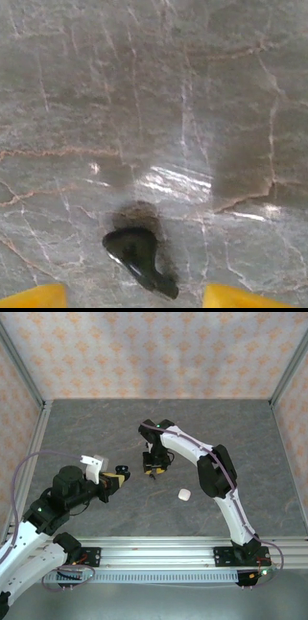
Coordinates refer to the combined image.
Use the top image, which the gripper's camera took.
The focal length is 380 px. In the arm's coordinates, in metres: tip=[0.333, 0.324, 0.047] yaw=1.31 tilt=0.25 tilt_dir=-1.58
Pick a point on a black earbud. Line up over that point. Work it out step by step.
Black earbud: at (139, 260)
Going straight down, the gripper lands at: (152, 240)
Offset right in the image ~ -0.003 m
Offset up in the image ~ -0.005 m
Image right, in the arm's axes = (cos(yaw), sin(yaw)) = (cos(1.31), sin(1.31)) = (0.258, 0.966)
Image up, in the arm's axes = (-sin(yaw), cos(yaw)) = (-0.966, 0.258)
Move = offset right * image right + offset up * image up = -0.003 * (0.258, 0.966) + (-0.005) * (-0.966, 0.258) = (0.004, -0.004) m
Target = tip + move = (0.333, 0.324) + (0.004, -0.004) = (0.337, 0.320) m
Distance to move = sqrt(0.004**2 + (-0.004)**2) = 0.006 m
Lined up before the move (within 0.02 m)? 0.006 < 0.02, so yes
